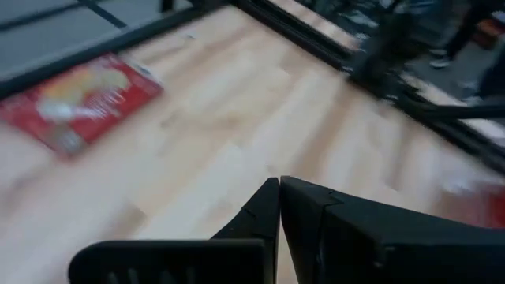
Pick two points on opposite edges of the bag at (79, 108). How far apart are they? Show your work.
Physical size ≈ 17.8 cm
Edge pixels: (27, 133), (151, 75)
Size in the image = √((151 - 27)² + (133 - 75)²) = 137 px
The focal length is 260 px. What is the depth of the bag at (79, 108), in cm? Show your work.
Distance = focal length × physical size / size in the image = 260 × 17.8 / 137 = 33.8 cm
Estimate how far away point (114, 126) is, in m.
0.35
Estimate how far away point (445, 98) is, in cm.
66.1
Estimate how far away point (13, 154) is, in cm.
28.7
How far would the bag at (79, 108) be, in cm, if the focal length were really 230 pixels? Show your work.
Distance = focal length × physical size / size in the image = 230 × 17.8 / 137 = 29.9 cm
